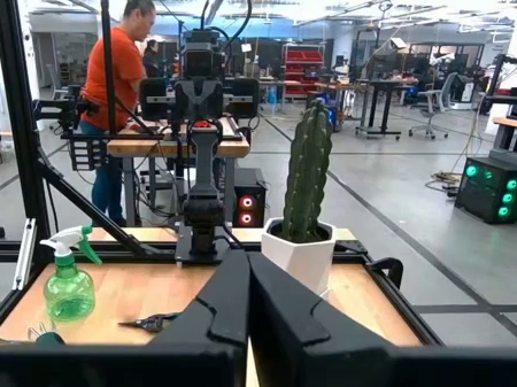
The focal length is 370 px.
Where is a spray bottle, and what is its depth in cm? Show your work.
Position in the image: (67, 285)
Endpoints: (69, 228), (75, 320)
Size in the image = sqrt((75 - 69)^2 + (320 - 228)^2) = 92 px
True size: about 16.7 cm
Distance from the camera = focal length * true size / size in the image = 370 * 16.7 / 92 = 67.2 cm
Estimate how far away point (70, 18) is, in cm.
476.0
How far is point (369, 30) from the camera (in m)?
5.300
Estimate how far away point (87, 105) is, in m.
2.100
